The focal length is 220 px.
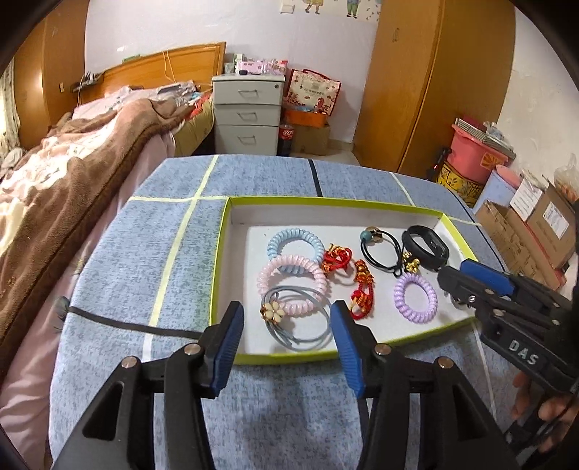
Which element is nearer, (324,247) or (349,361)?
(349,361)

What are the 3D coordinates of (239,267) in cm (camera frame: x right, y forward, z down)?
(-4.2, 19.3, 1.6)

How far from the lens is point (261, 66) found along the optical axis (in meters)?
1.08

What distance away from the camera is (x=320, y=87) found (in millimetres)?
1200

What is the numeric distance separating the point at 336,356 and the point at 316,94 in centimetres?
158.1

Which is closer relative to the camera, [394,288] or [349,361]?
[349,361]

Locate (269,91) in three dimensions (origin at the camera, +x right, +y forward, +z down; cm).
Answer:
(-9.2, 97.5, -84.7)

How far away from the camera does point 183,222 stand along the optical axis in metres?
0.22

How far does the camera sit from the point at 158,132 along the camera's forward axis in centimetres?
59.6

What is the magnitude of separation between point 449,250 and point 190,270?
30.6 centimetres

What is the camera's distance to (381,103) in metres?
1.05

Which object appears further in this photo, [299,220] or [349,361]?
[299,220]

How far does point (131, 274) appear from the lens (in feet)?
0.56

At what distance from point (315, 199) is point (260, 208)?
0.187 ft

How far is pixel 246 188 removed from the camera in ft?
0.91

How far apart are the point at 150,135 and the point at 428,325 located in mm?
791

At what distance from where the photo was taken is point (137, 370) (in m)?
0.06

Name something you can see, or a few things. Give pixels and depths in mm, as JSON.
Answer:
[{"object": "purple coil", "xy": [415, 297], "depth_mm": 187}, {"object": "blue table cloth", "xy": [163, 253], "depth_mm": 192}, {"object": "flower", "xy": [275, 313], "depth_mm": 150}]
